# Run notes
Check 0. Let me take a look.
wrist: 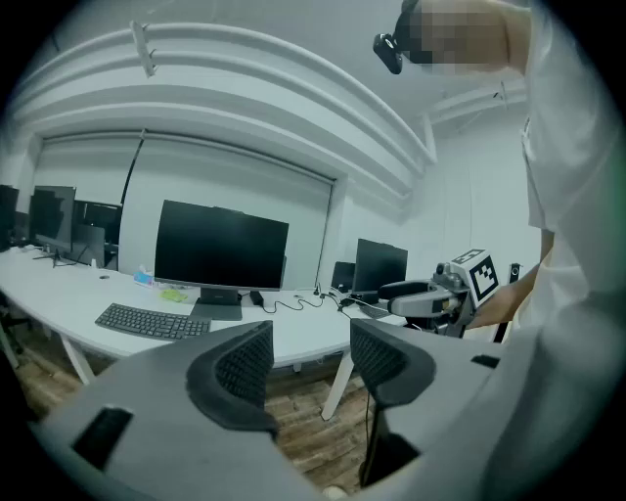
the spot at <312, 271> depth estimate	1408mm
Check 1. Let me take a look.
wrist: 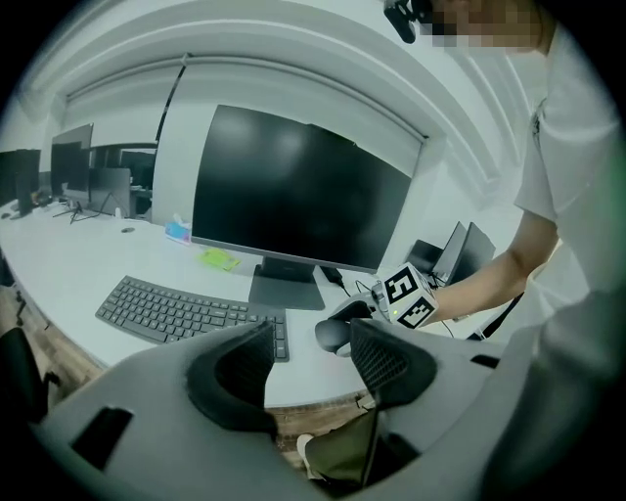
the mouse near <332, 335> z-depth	247mm
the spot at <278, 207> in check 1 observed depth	323mm
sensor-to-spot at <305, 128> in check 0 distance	967mm
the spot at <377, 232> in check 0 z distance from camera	1548mm
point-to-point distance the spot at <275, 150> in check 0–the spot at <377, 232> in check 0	1286mm
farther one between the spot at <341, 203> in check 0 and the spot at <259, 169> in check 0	the spot at <341, 203> in check 0
